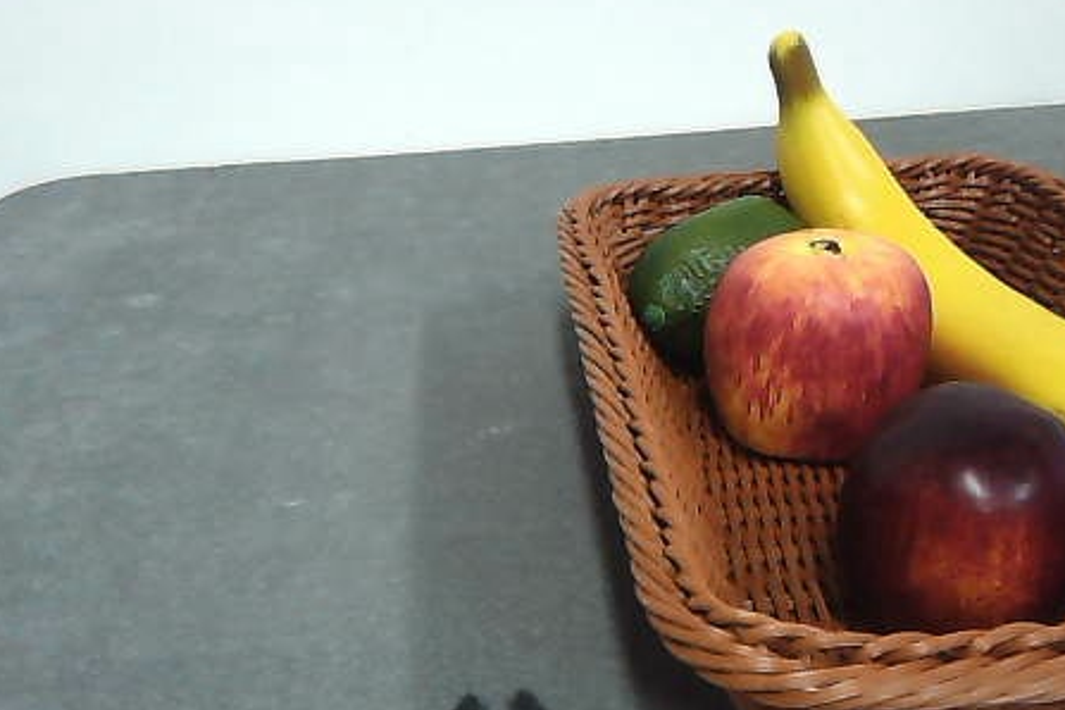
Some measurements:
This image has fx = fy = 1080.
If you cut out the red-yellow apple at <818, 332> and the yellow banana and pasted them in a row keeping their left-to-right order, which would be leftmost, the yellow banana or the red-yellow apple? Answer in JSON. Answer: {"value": "the red-yellow apple"}
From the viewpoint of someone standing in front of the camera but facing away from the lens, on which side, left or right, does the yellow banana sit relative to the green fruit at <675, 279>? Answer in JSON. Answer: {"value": "right"}
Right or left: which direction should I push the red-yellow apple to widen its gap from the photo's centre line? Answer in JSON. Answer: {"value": "right"}
